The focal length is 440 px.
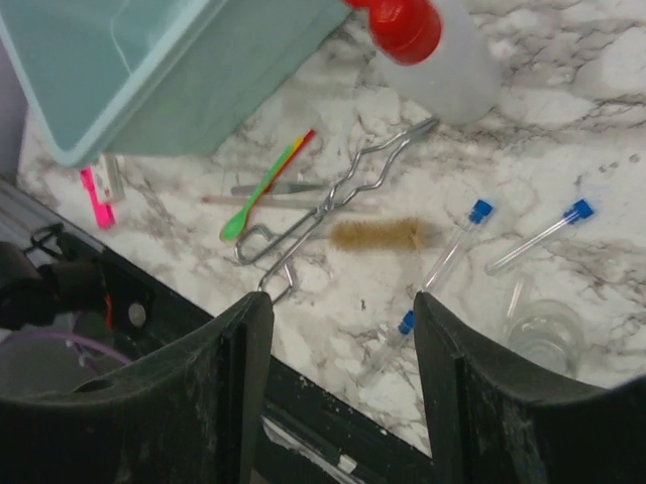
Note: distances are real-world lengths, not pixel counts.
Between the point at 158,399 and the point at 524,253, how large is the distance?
0.296 m

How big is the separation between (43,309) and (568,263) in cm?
51.3

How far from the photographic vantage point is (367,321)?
0.381 metres

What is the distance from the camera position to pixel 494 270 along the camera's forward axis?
0.320 metres

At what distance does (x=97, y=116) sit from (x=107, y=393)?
1.293ft

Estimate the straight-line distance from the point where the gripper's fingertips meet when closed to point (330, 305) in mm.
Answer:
255

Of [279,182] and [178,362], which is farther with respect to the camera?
[279,182]

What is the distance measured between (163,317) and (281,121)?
0.879 feet

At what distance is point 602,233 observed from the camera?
11.12 inches

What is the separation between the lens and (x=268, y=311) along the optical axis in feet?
0.482

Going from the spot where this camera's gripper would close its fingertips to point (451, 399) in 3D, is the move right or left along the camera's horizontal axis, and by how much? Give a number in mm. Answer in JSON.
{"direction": "right", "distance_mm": 20}

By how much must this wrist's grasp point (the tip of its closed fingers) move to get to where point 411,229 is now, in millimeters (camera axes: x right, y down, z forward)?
(65, -30, 201)

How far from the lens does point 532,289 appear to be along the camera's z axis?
308 millimetres

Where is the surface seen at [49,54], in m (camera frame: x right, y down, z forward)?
(-0.239, -0.165, 0.401)

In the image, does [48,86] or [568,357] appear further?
[48,86]

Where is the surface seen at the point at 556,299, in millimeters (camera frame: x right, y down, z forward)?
(167, 41, 300)

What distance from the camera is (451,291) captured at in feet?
1.117

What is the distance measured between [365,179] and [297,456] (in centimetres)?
27.5

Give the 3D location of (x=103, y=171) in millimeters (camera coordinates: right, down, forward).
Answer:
(-262, -84, 545)

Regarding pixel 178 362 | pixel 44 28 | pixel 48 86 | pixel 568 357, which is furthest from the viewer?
pixel 44 28

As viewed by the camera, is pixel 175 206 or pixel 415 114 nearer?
pixel 415 114

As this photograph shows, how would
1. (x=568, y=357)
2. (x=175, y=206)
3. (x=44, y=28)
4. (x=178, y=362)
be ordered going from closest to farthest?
(x=178, y=362) < (x=568, y=357) < (x=44, y=28) < (x=175, y=206)

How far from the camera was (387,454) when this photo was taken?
37.9cm

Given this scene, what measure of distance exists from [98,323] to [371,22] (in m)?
0.533

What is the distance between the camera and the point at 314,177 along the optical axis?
0.403m

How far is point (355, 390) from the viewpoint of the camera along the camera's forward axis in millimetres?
392

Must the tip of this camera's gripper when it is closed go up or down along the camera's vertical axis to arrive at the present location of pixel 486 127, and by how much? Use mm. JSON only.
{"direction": "up", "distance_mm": 106}
